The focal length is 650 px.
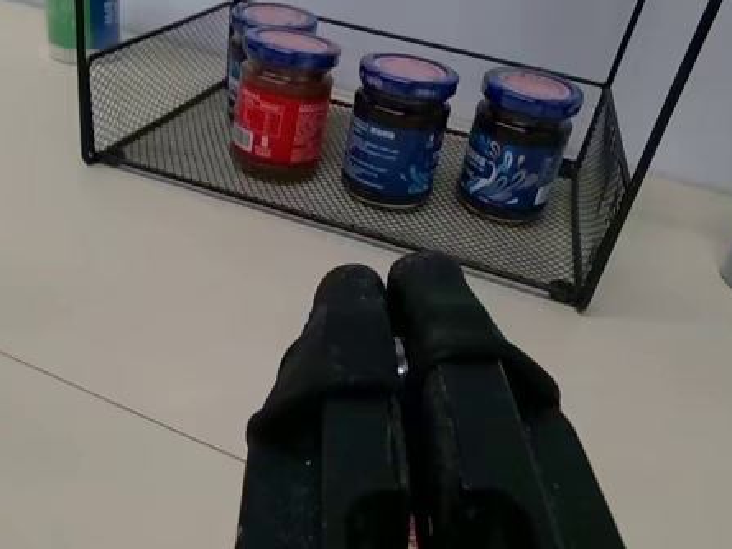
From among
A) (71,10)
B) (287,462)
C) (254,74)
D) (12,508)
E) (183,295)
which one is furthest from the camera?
(71,10)

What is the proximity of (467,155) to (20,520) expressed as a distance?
297 mm

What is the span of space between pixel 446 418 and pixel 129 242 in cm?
28.2

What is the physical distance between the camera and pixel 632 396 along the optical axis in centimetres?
29.3

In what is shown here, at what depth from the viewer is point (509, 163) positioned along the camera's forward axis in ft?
1.22

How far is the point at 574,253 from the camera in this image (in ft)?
1.25

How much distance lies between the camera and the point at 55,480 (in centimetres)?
20.4

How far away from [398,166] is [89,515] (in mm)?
239

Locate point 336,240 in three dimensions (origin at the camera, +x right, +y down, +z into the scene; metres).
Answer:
(-0.016, -0.018, 0.350)

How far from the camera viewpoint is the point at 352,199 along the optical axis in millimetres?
389

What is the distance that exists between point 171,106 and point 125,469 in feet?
1.01

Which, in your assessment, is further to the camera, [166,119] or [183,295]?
[166,119]

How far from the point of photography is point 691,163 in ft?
1.60

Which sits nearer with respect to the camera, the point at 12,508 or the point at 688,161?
the point at 12,508

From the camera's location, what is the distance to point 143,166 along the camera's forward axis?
36.8 centimetres

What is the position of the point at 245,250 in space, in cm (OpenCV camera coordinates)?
(-6.1, -1.2, 32.8)

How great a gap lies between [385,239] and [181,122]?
7.09 inches

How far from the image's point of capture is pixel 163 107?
1.457ft

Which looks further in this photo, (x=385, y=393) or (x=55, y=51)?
(x=55, y=51)

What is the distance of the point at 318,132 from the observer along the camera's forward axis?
385mm

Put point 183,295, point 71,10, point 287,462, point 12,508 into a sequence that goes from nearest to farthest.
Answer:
1. point 287,462
2. point 12,508
3. point 183,295
4. point 71,10

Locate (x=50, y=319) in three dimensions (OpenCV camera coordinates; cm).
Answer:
(-13.1, 1.9, 26.1)

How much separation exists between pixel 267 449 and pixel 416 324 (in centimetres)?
2.4
